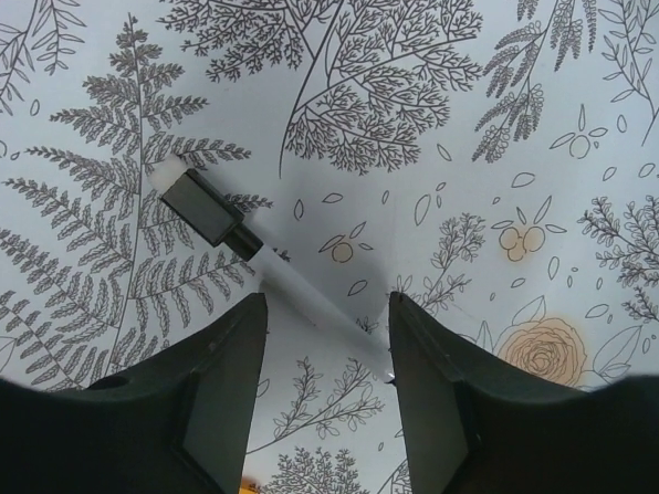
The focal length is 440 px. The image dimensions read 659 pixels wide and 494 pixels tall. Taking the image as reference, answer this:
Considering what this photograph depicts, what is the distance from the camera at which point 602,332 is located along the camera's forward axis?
0.17 metres

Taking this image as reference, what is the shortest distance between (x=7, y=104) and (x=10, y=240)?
4.3 centimetres

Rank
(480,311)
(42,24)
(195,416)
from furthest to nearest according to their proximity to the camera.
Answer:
1. (480,311)
2. (42,24)
3. (195,416)

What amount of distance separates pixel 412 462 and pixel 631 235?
0.413 feet

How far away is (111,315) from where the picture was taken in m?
0.15

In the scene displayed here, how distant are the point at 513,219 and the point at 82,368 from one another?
16.3 cm

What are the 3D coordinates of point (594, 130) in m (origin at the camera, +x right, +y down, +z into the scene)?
(0.096, -0.042, 0.155)

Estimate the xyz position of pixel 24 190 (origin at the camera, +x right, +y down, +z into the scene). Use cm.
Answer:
(-9.7, -1.8, 13.8)

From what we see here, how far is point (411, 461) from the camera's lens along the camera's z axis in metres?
0.11

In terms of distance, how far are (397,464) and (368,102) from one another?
0.456ft

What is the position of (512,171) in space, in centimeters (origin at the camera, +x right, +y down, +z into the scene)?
(6.6, -2.7, 15.5)

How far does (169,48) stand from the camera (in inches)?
5.30

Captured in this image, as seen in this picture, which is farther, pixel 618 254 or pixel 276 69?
pixel 618 254

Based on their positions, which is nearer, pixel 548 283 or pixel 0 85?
pixel 0 85

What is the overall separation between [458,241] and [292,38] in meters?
0.09

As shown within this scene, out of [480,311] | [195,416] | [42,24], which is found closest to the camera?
[195,416]

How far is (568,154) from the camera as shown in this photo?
0.16m

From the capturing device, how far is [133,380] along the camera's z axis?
2.86 inches

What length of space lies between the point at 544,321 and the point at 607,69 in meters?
0.09

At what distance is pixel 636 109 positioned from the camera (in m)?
0.16

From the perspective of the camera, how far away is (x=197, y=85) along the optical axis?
0.14 meters

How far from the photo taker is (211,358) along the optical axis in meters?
0.09
